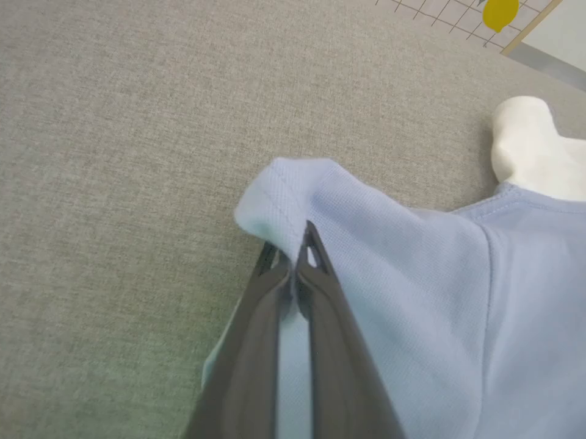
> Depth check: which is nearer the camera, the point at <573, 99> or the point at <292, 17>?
The point at <292, 17>.
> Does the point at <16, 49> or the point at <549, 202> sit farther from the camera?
The point at <549, 202>.
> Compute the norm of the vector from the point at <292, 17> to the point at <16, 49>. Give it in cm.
16.5 cm.
